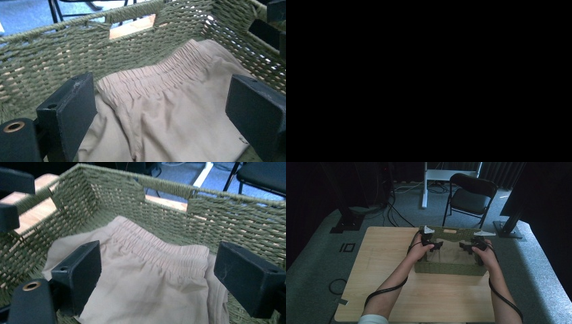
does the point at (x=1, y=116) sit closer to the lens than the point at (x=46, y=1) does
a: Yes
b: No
a: Yes
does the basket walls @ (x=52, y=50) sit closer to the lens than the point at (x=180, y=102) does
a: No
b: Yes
b: Yes
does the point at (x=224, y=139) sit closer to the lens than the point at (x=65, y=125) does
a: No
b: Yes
a: No
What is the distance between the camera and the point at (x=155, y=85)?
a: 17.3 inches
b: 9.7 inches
b: 9.7 inches
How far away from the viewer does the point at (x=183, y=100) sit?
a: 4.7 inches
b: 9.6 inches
b: 9.6 inches
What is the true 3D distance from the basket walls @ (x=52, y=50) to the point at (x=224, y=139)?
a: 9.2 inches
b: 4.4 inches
a: 9.2 inches
